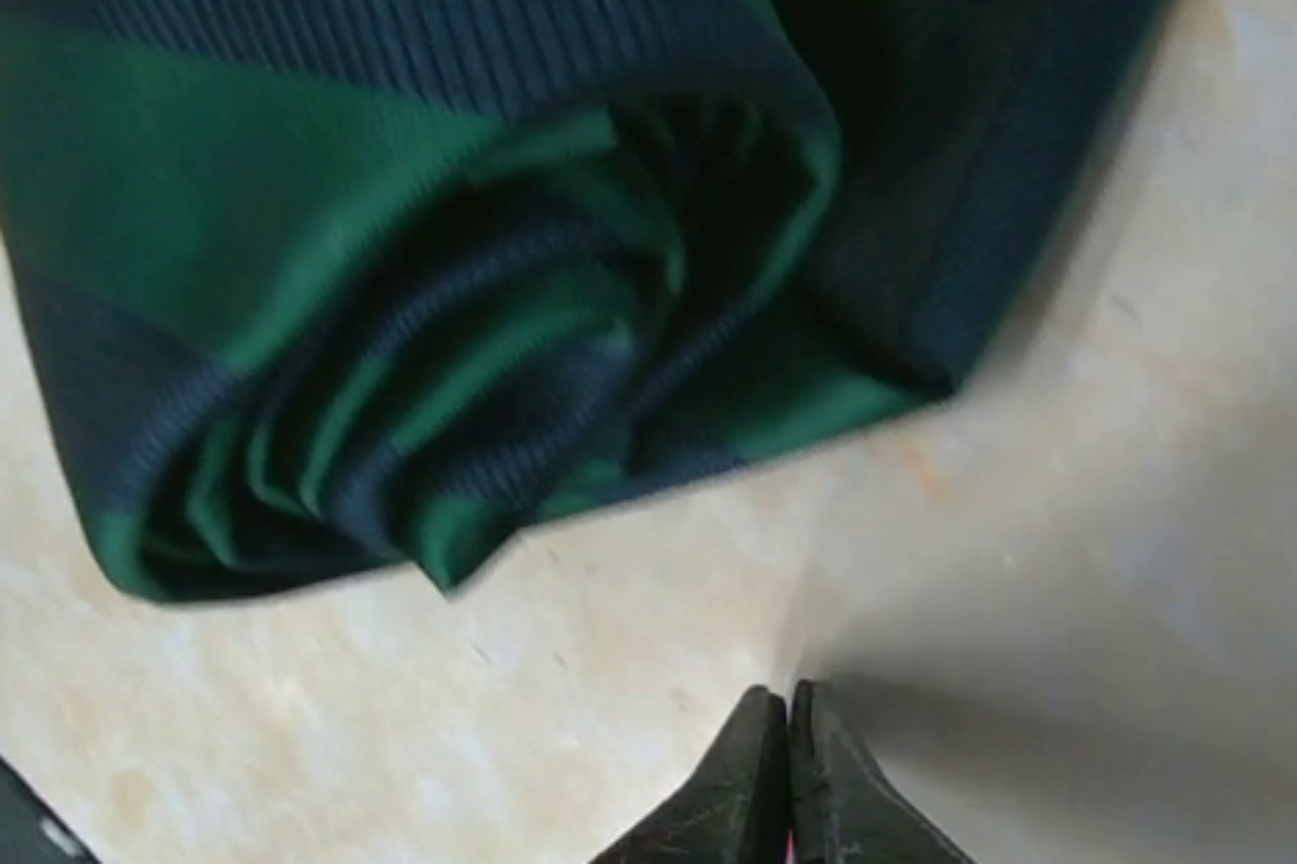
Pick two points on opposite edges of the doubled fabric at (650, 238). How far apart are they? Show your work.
Real span ≈ 10.5 cm
Endpoints: (4, 238), (1044, 238)
Span in pixels = 1044 - 4 = 1040 px
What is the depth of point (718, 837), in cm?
9.5
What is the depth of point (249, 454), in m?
0.114
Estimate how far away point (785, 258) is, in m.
0.119
